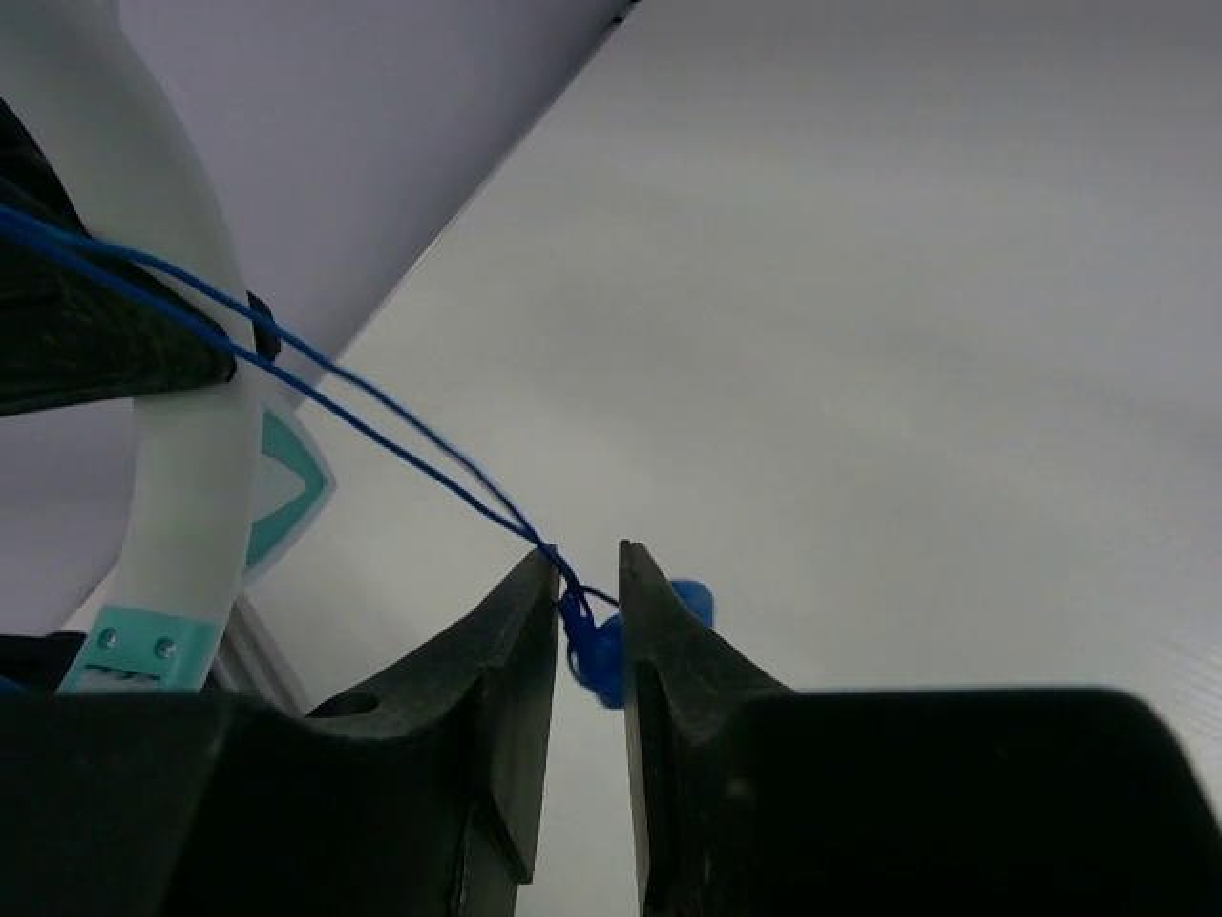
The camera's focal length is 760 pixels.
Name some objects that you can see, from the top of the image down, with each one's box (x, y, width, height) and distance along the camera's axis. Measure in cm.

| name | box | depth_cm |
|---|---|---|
| white teal plastic object | [0, 0, 263, 690] | 13.7 |
| white teal plastic object | [65, 392, 271, 298] | 21.3 |

